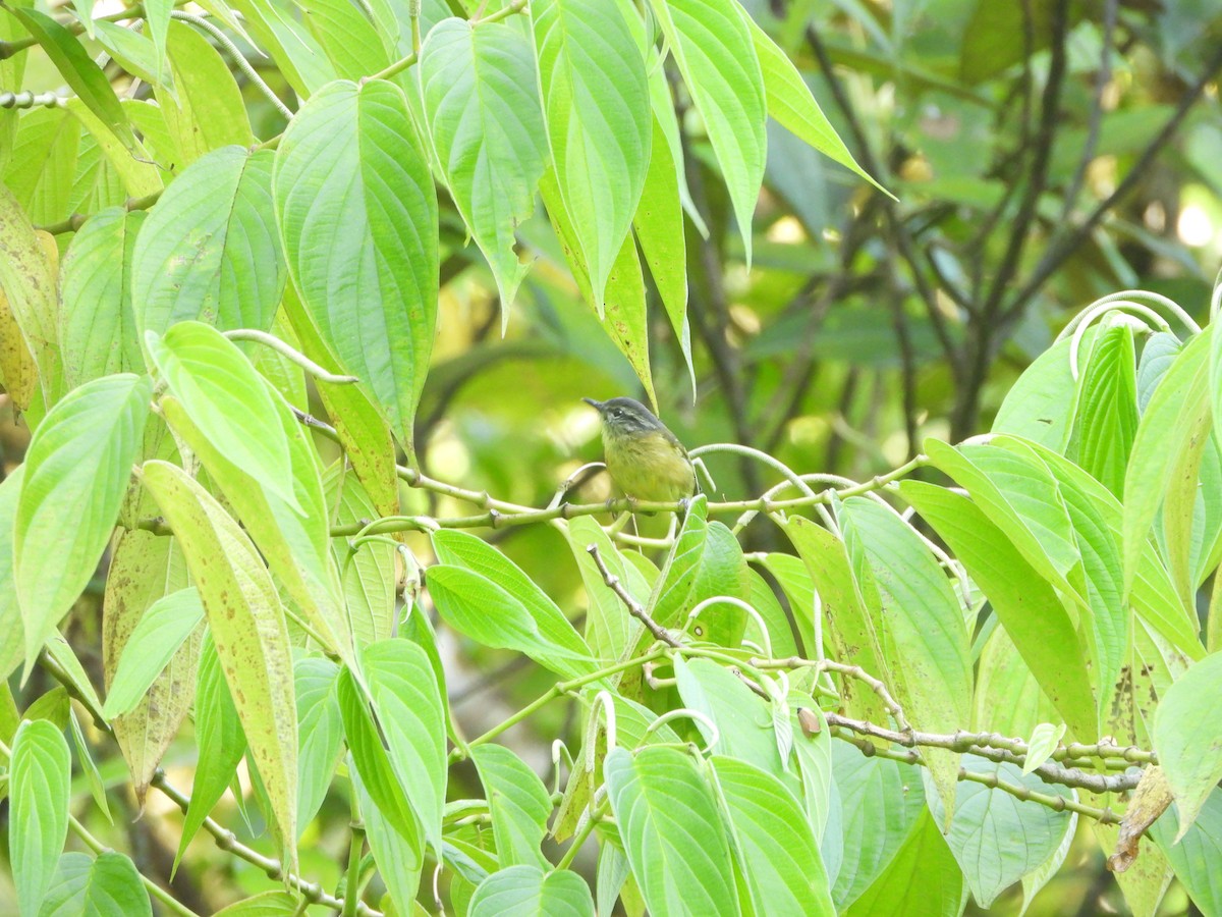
Prompt: Estimate the distance that separates the thin branch at pixel (x=986, y=752) and the spot at pixel (x=187, y=359).
(A) 0.42 m
(B) 0.24 m
Response: A

Prompt: Estimate the distance that separates the spot at pixel (x=406, y=160) and the spot at pixel (x=35, y=733).
(A) 0.31 m
(B) 0.68 m
(C) 0.46 m
Response: A

Prompt: Tell me whether the spot at pixel (x=187, y=359) is closer to the camera than the thin branch at pixel (x=986, y=752).
(A) No
(B) Yes
Response: B

